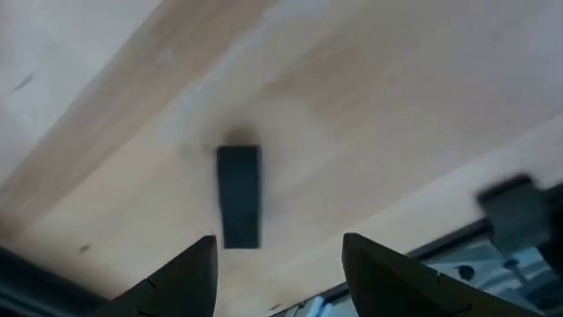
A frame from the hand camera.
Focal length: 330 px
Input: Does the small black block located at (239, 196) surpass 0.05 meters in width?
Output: no
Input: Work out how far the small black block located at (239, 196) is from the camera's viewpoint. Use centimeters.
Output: about 16.1 centimeters
